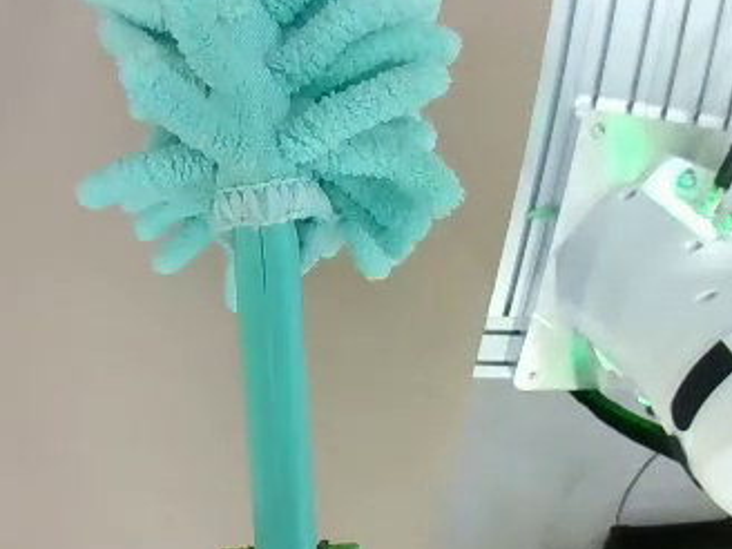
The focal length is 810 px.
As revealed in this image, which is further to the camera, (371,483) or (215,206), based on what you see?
(371,483)

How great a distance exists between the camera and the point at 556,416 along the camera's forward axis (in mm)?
1640

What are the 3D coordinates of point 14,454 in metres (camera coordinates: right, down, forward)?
(-0.212, 0.107, 0.451)

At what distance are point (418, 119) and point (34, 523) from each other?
45.7 cm

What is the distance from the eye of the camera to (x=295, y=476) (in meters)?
0.119

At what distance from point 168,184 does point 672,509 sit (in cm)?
198.8

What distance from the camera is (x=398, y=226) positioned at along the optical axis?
13.0 centimetres

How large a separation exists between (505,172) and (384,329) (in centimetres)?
11.0

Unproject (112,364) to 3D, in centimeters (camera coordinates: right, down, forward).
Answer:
(-14.0, 4.9, 43.2)

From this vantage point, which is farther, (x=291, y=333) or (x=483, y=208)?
(x=483, y=208)

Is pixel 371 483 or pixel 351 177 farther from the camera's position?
pixel 371 483

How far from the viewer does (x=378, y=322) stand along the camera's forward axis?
1.481 ft

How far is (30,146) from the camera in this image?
36.4 cm

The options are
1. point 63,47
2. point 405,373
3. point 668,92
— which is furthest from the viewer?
point 668,92

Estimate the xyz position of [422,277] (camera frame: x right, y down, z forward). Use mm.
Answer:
(31, 1, 442)

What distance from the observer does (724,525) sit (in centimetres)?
188.1

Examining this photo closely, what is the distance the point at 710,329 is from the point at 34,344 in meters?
0.392

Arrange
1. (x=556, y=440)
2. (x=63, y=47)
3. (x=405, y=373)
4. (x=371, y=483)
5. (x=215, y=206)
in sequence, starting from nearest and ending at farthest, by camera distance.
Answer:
(x=215, y=206), (x=63, y=47), (x=405, y=373), (x=371, y=483), (x=556, y=440)

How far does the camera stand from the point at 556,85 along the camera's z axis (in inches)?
21.47

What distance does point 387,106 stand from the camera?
12.0 cm

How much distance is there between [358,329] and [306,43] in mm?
342

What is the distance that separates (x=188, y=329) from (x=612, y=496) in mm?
1594

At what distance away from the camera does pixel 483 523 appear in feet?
5.828
